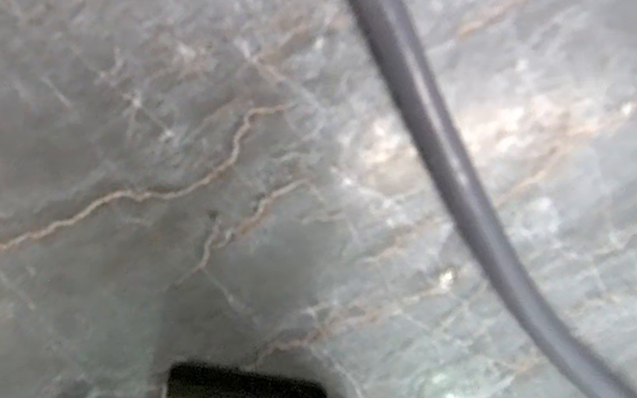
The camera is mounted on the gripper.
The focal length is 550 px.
Depth reading at point (250, 116), in m? Answer: 0.074 metres
Depth reading at point (528, 189), in m? Answer: 0.088 metres
Depth reading at point (357, 45), in m? Answer: 0.073 metres
Depth reading at point (84, 349), in m? Answer: 0.085 metres
Depth reading at point (410, 292), in m? Answer: 0.092 metres
Depth reading at point (330, 122), in m? Answer: 0.077 metres
how far away is point (342, 24) from the camera in this shot
(Unit: m) Answer: 0.071 metres
Point (84, 349) and point (250, 116): distance, in m? Answer: 0.045 metres
